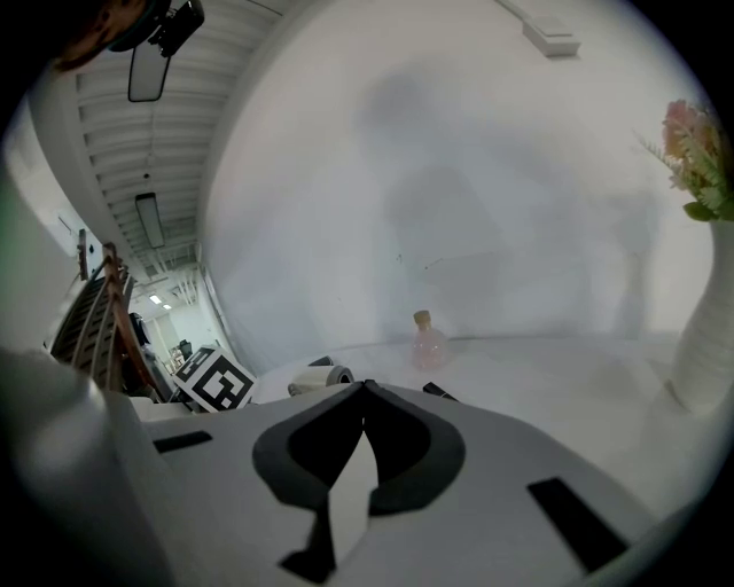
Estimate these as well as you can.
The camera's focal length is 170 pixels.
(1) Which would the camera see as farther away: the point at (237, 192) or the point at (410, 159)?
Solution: The point at (237, 192) is further away.
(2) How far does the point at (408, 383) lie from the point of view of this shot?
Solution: That's 0.291m.
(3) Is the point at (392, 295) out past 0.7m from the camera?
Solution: No.
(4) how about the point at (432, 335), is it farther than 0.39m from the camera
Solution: No.
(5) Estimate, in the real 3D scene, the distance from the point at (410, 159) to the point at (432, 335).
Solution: It comes to 0.358m.
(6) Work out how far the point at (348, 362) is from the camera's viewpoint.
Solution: The depth is 0.430m.
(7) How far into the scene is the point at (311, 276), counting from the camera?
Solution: It's about 0.585m away.
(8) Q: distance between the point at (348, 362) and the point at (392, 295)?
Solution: They're about 0.209m apart.
